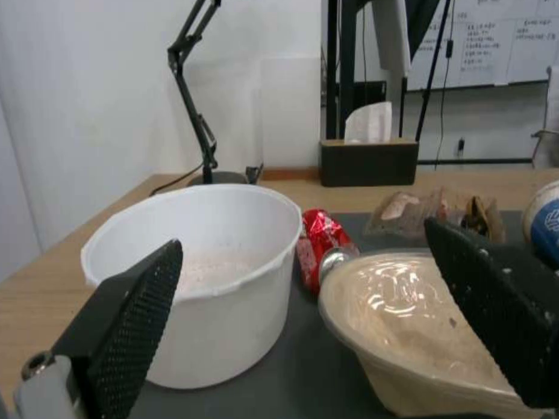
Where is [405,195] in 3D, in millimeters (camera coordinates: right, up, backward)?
(250, 19, -592)

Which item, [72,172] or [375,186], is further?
[72,172]

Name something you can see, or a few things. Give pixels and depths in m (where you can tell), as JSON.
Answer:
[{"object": "crushed red can", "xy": [322, 245]}, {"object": "shallow beige bowl", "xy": [410, 330], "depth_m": 0.287}, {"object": "large white bowl", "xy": [199, 263], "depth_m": 0.426}]

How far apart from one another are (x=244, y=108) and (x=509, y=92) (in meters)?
2.821

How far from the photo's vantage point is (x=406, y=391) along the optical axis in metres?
0.211

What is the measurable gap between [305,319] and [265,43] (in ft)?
1.954

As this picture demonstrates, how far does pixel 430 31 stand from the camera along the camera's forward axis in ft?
7.724

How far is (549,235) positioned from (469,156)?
9.171ft

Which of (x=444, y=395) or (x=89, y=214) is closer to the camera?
(x=444, y=395)

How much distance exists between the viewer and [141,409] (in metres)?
0.250

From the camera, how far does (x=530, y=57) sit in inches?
93.15

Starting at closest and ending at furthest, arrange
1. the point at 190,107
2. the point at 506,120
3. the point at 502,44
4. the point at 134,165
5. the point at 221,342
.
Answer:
the point at 221,342, the point at 190,107, the point at 134,165, the point at 502,44, the point at 506,120

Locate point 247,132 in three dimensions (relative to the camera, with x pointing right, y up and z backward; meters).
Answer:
(-0.087, 0.158, -0.822)

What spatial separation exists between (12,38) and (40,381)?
41.41 inches

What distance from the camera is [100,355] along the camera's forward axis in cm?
7.0

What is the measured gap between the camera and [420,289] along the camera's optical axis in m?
0.293

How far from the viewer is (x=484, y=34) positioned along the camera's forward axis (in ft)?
7.651

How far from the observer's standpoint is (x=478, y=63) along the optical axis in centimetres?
239.1
